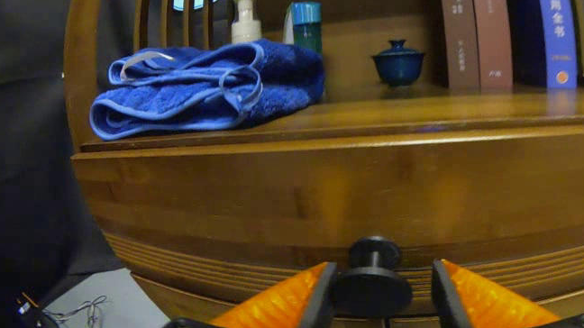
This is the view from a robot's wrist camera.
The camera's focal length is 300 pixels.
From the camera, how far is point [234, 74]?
17.3cm
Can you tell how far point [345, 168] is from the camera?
13.8cm
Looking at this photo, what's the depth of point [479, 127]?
11.6cm
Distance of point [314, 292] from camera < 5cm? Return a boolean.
false
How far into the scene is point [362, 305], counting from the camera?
12.3cm
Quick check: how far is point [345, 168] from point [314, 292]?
6.7cm
